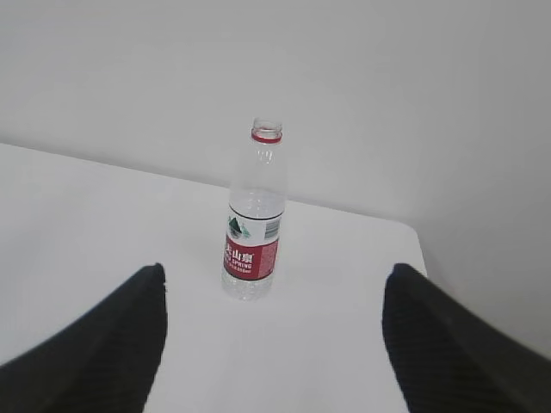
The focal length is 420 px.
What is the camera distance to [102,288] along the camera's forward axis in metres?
0.500

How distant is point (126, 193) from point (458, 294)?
610 millimetres

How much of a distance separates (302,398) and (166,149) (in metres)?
0.469

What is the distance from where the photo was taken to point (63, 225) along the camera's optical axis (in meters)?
0.587

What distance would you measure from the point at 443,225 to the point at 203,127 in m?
0.430

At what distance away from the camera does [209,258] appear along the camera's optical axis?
569mm

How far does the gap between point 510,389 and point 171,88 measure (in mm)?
661

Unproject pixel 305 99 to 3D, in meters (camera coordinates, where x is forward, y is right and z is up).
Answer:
(0.635, 0.042, 0.137)

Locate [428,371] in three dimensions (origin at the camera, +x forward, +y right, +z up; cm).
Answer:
(9.1, 3.2, -3.8)

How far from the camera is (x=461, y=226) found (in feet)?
2.307

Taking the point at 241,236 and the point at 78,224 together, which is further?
the point at 78,224

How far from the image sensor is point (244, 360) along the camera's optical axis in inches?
17.30

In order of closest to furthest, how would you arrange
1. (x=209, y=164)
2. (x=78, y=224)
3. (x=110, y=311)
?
(x=110, y=311) → (x=78, y=224) → (x=209, y=164)

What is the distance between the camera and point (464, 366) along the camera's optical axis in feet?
0.252

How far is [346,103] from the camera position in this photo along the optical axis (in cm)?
62.8

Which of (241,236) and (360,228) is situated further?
(360,228)

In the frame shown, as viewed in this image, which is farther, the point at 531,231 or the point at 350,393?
the point at 531,231

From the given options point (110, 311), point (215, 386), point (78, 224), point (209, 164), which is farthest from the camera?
point (209, 164)

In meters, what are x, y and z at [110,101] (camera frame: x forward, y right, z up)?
(0.699, -0.274, 0.146)

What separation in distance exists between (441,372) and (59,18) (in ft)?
2.371

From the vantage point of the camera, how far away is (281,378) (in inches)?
16.84

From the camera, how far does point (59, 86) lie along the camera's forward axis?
70.0 centimetres

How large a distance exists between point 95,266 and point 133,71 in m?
0.310
